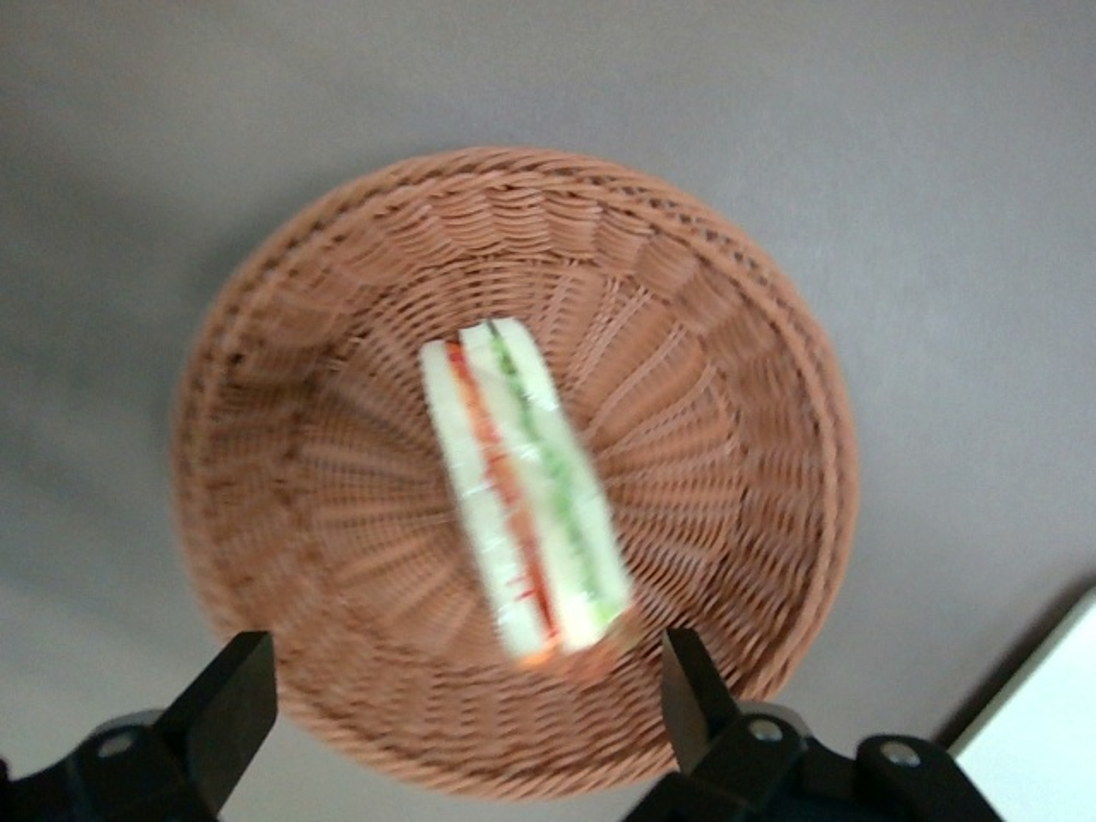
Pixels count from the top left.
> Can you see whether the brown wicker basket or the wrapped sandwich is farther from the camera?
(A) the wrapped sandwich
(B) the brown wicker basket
B
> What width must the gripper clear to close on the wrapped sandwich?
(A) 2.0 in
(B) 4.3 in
A
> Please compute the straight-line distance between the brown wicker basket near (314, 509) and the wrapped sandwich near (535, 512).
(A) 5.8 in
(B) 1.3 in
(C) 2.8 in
A
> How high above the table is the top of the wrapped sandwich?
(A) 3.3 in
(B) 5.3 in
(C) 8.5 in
B
